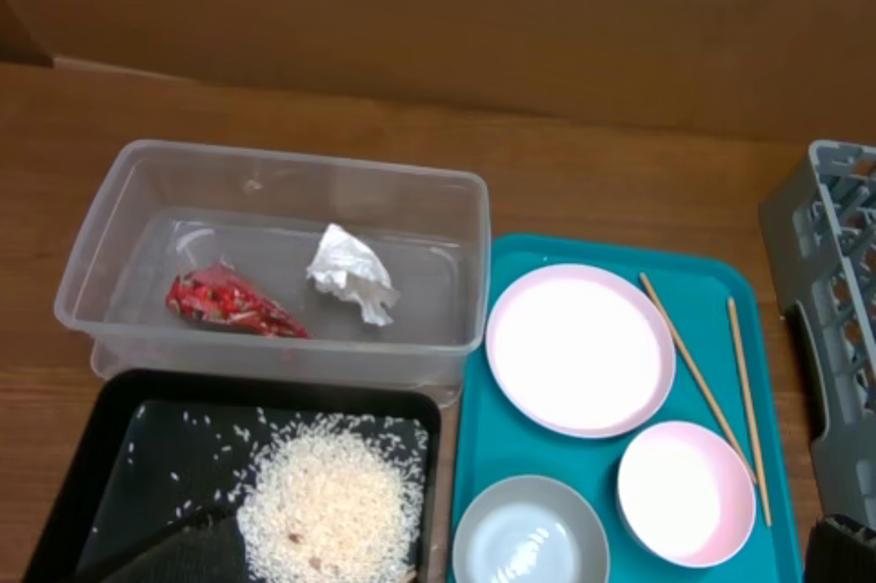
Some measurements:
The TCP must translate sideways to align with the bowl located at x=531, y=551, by 0.003 m right.
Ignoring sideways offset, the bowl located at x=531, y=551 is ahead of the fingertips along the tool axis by 0.284 m.
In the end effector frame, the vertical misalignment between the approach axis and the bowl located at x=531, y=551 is 0.306 m down.
